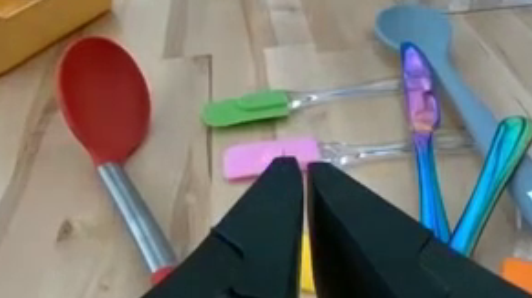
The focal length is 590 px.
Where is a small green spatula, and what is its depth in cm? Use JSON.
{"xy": [266, 105], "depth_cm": 38.2}
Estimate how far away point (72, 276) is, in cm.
27.0
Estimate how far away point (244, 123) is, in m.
0.378
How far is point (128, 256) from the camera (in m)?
0.276
